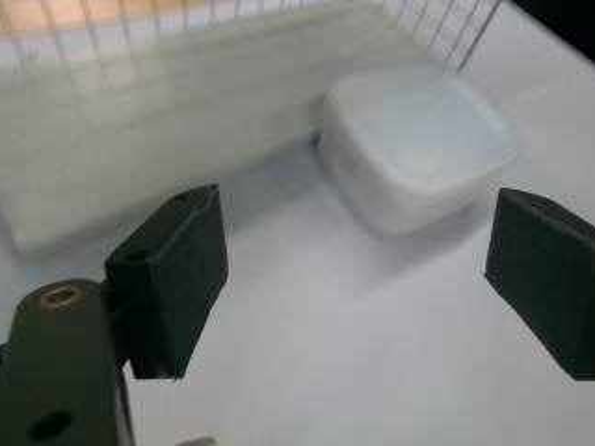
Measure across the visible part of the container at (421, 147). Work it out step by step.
Real span ≈ 12.9 cm
Edge pixels: (344, 195), (469, 86)
Apparent span = √((469 - 344)² + (195 - 86)²) = 166 px
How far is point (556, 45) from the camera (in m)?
0.534
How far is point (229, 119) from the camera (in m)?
0.303
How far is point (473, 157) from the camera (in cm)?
26.7
